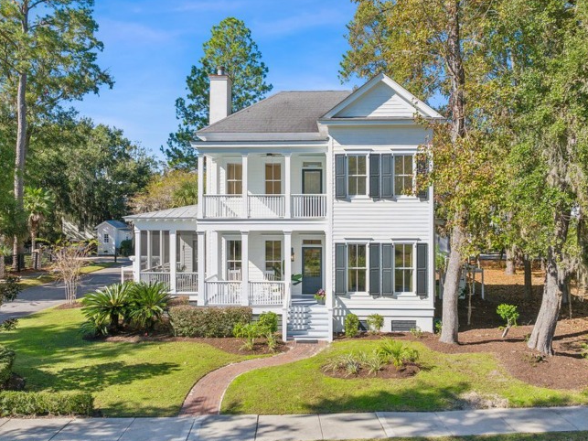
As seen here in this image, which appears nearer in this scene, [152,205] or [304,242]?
[304,242]

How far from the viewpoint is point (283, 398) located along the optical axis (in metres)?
9.61

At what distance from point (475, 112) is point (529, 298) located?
11.1 m

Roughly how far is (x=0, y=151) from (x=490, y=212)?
29.7 meters

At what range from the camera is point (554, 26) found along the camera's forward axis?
10.9 meters

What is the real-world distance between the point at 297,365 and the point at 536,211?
715 cm

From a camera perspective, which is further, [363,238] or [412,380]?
[363,238]

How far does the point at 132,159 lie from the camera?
54.5 m

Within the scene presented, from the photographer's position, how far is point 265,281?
16.4 meters

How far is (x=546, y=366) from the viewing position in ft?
36.1

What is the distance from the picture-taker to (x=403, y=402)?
30.7 feet

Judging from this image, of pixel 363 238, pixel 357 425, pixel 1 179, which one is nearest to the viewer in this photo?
pixel 357 425

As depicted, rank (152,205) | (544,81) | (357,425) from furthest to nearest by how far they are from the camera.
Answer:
(152,205), (544,81), (357,425)

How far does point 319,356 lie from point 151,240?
11429 mm

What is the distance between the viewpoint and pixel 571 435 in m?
7.73

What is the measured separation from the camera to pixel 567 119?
10157mm

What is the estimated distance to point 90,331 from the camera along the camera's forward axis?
15.4 meters

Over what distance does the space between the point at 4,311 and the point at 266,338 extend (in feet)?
43.4

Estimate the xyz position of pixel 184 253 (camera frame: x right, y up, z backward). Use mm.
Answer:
(-4986, -1522, -20440)

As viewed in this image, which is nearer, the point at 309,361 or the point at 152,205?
the point at 309,361

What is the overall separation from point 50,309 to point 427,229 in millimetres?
16720

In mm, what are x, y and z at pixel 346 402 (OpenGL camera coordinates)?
(1112, -3848, -9392)

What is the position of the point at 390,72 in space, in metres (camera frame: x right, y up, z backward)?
(4.41, 6.70, -19.96)
